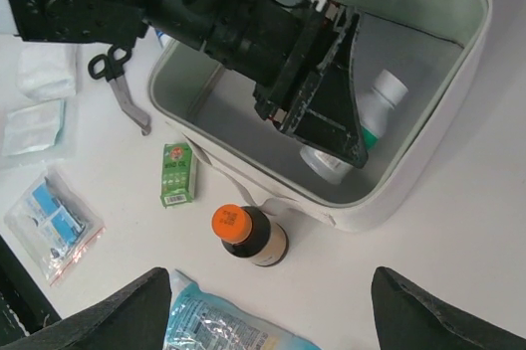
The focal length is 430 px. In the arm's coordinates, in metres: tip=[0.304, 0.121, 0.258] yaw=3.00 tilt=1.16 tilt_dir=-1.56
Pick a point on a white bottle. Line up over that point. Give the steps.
White bottle: pixel (376, 102)
Spot straight below the gripper: (360, 311)
Gap right in the picture: about 0.027 m
Gap up in the picture: about 0.176 m
Picture right, in the arm's axes = (cos(yaw), sin(yaw)) = (cos(3.00), sin(3.00)) = (-0.990, 0.141)
Picture up, in the arm's axes = (-sin(yaw), cos(yaw)) = (-0.141, -0.990)
Move = gap right * picture right + gap up * picture up = 0.027 * (-0.990, 0.141) + 0.176 * (-0.141, -0.990) = (-0.052, -0.170) m
New position = tip + move = (0.304, 0.121) + (-0.052, -0.170) = (0.252, -0.049) m
Length of the move = sqrt((-0.052)^2 + (-0.170)^2) = 0.178 m
Lined up already (within 0.02 m)? 0.178 >= 0.02, so no
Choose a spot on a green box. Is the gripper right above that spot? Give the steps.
Green box: pixel (179, 159)
Spot straight below the gripper: (360, 311)
Gap right in the picture: about -0.178 m
Gap up in the picture: about 0.159 m
Picture right, in the arm's axes = (cos(yaw), sin(yaw)) = (cos(3.00), sin(3.00)) = (-0.990, 0.141)
Picture up, in the arm's axes = (-sin(yaw), cos(yaw)) = (-0.141, -0.990)
Move = gap right * picture right + gap up * picture up = -0.178 * (-0.990, 0.141) + 0.159 * (-0.141, -0.990) = (0.154, -0.183) m
New position = tip + move = (0.304, 0.121) + (0.154, -0.183) = (0.458, -0.062) m
Length of the move = sqrt(0.154^2 + (-0.183)^2) = 0.239 m
Lined up (within 0.02 m)? 0.239 >= 0.02, so no
